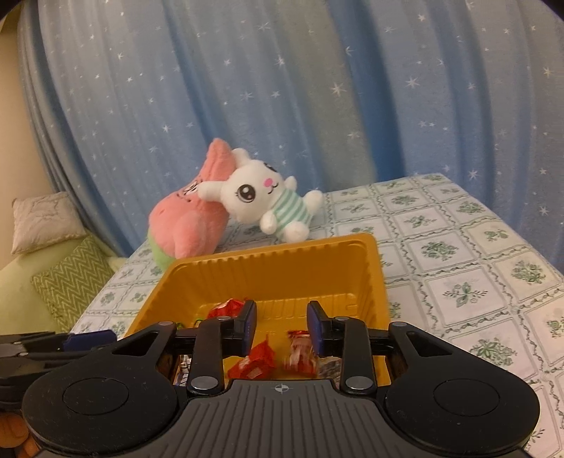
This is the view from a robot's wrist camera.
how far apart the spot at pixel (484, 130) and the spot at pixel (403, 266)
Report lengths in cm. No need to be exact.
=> Approx. 49 cm.
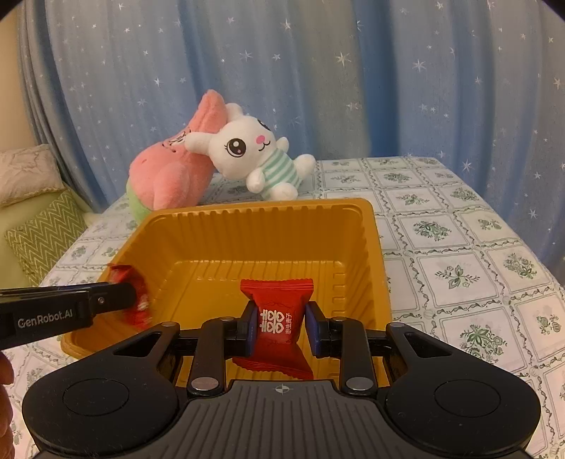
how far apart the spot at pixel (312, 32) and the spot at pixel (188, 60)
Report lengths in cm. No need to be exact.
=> Approx. 39 cm.
